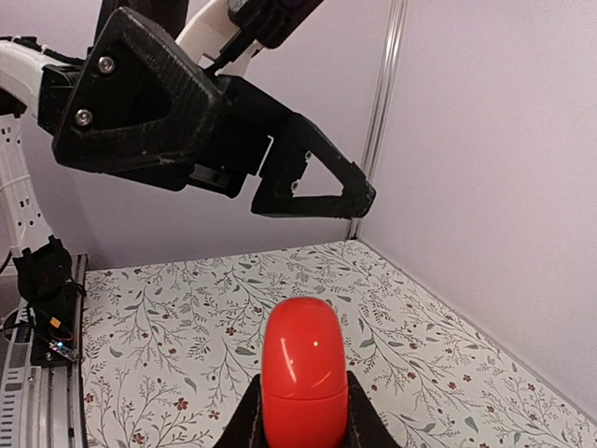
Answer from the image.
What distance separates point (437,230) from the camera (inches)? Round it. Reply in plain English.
Point (437,230) is at a depth of 28 inches.
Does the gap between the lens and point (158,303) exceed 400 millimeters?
Yep
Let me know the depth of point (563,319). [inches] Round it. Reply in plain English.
The distance between the lens and point (563,319) is 17 inches.
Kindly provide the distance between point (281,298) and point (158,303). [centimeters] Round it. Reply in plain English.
The direct distance between point (281,298) and point (158,303) works out to 23 centimeters.
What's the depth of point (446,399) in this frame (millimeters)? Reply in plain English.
In camera coordinates, point (446,399) has a depth of 410 millimeters.
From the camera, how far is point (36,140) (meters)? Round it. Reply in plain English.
Point (36,140) lies at roughly 0.46 meters from the camera.
